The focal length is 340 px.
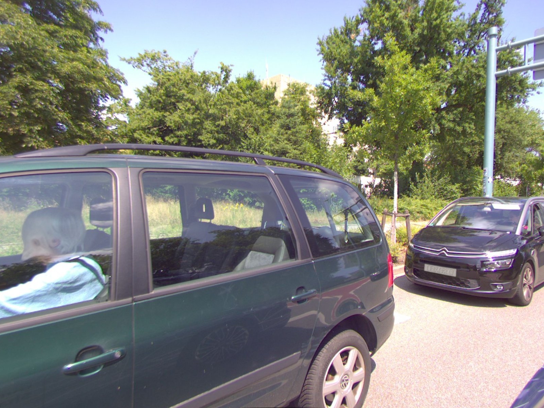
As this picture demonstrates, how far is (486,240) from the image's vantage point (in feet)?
16.3

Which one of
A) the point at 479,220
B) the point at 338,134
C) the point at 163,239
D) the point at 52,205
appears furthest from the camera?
the point at 338,134

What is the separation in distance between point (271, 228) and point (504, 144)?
121 feet

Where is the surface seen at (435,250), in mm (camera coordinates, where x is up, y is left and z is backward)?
(-703, -2559, -5241)

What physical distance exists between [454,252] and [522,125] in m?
34.9

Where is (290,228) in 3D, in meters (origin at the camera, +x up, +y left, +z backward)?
(-0.26, -0.20, -3.65)

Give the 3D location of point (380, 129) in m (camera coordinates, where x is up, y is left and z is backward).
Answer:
(1.87, -2.81, -8.65)

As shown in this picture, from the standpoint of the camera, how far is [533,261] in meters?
5.15

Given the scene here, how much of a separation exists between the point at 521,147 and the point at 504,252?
3717 centimetres

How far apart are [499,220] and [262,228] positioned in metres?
6.52

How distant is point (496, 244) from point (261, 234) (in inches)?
142

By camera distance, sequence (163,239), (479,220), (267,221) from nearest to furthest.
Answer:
1. (163,239)
2. (267,221)
3. (479,220)

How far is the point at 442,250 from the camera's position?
16.8 feet

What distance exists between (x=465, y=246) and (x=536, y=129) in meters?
40.1

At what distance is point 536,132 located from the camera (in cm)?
3576

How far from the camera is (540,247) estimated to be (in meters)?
5.31

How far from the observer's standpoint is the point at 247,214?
2231 millimetres

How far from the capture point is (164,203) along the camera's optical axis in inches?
67.2

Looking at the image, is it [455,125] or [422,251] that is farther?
[455,125]

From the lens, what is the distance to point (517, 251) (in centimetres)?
473

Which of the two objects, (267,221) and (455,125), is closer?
(267,221)

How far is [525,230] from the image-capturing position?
5.16 m
